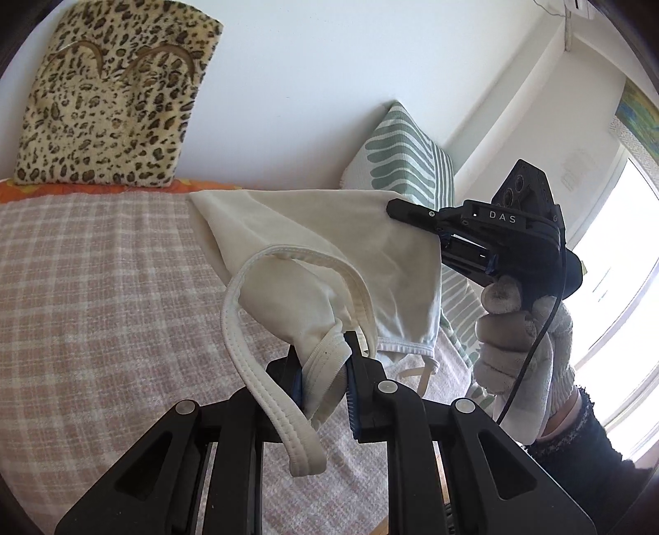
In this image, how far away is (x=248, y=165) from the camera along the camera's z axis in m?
0.592

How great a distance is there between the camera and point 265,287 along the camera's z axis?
4.48 inches

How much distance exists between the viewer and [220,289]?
0.998 ft

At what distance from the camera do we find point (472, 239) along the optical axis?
0.210m

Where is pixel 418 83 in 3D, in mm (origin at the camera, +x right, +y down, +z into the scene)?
(313, -632, 631)

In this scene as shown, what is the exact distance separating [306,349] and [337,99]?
27.01 inches

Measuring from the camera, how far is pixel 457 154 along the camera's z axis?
3.135 feet

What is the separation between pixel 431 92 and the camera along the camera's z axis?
68.3 cm

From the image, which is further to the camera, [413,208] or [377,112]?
[377,112]

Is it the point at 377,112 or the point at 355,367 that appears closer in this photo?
the point at 355,367

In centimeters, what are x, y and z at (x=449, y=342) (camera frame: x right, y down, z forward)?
(29.8, 16.8, 53.7)

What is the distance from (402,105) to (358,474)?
92.1 cm

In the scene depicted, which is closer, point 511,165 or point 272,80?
point 272,80

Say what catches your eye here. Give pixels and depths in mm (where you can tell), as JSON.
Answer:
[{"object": "small cream-white cotton garment", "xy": [330, 255]}, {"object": "white knitted glove", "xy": [519, 329], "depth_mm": 148}, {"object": "green-and-white striped cushion", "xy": [404, 165], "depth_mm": 683}, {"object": "pink-and-white checked bedspread", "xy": [95, 288]}, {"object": "white wall", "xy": [313, 82], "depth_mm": 501}, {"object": "leopard-print plush bag", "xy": [111, 99]}]

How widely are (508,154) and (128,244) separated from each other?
1519mm

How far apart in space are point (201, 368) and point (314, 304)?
0.173m

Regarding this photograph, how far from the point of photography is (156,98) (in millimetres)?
283

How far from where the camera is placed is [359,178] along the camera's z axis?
74.3 cm
